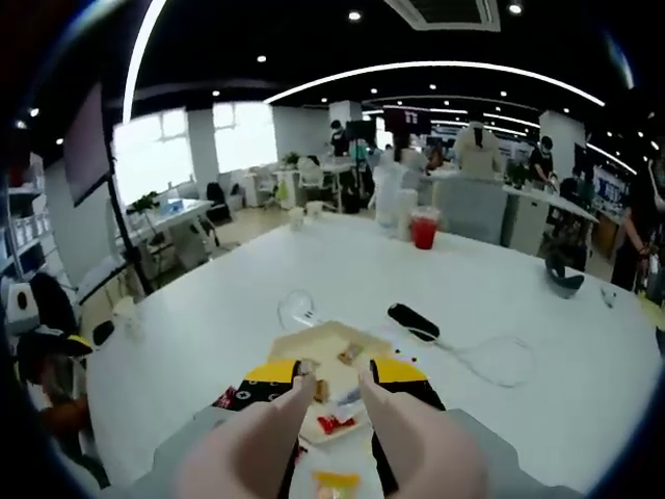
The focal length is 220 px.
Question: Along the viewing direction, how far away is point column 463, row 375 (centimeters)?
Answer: 27.8

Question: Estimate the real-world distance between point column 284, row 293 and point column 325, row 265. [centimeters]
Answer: 15.9

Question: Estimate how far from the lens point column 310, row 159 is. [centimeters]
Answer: 314.6

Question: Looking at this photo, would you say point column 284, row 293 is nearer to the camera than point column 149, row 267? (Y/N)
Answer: Y

